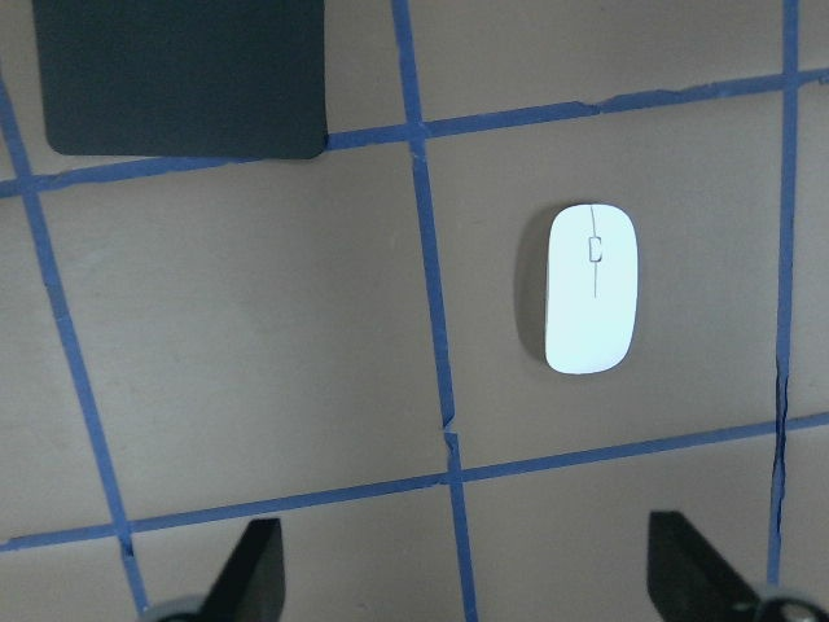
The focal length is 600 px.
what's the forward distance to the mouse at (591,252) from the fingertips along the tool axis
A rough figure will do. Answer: Ignoring sideways offset, the mouse at (591,252) is ahead of the fingertips along the approach axis by 22 centimeters.
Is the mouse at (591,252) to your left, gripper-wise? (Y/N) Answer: N
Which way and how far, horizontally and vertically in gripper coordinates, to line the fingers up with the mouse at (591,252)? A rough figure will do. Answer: The in-plane displacement from the gripper axis to the mouse at (591,252) amounts to 10 centimeters to the right and 8 centimeters up.
